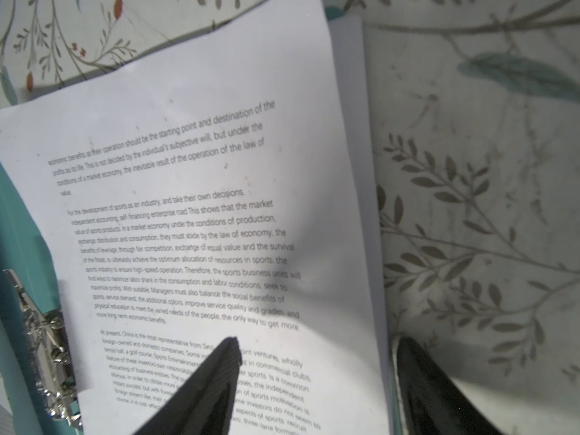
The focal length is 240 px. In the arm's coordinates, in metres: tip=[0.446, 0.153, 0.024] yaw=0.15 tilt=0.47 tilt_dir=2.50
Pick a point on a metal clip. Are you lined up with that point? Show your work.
Metal clip: at (47, 340)
Spot straight below the gripper: (326, 332)
Offset right in the image ≈ -0.197 m
Offset up in the image ≈ -0.042 m
Image right, in the arm's axes = (cos(yaw), sin(yaw)) = (cos(0.15), sin(0.15)) = (0.989, 0.149)
Image up, in the arm's axes = (-sin(yaw), cos(yaw)) = (-0.149, 0.989)
Move = offset right * image right + offset up * image up = -0.197 * (0.989, 0.149) + (-0.042) * (-0.149, 0.989) = (-0.189, -0.071) m
Goal = tip + move = (0.446, 0.153) + (-0.189, -0.071) = (0.257, 0.082) m
Distance to move = sqrt((-0.189)^2 + (-0.071)^2) = 0.202 m
Lined up (within 0.02 m)? 0.202 >= 0.02, so no
